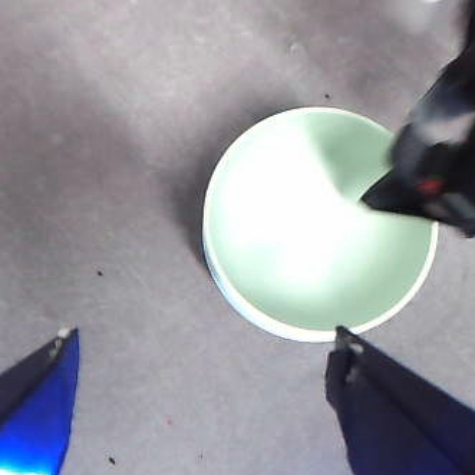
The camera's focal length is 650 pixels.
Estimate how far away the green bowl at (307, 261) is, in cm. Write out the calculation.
True size ≈ 15.1 cm
Edges: (262, 123), (364, 330)
Size in pixels = √((364 − 262)² + (330 − 123)²) = 231 px
Depth = focal length × true size ÷ size in pixels = 650 × 15.1 ÷ 231 = 42.5 cm
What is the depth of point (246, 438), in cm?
8.7
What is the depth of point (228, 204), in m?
0.437
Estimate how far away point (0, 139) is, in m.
0.478
